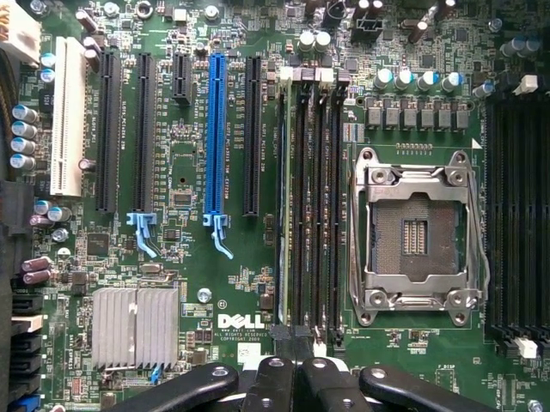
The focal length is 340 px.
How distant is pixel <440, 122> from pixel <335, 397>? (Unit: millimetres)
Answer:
174 millimetres
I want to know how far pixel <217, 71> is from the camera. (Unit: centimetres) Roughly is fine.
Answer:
19 centimetres
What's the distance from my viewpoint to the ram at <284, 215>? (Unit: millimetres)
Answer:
195 millimetres
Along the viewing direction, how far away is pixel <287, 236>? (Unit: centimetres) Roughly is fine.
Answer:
19 centimetres
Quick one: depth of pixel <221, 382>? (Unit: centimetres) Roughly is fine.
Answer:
8 centimetres
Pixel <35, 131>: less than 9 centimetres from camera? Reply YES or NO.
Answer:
NO
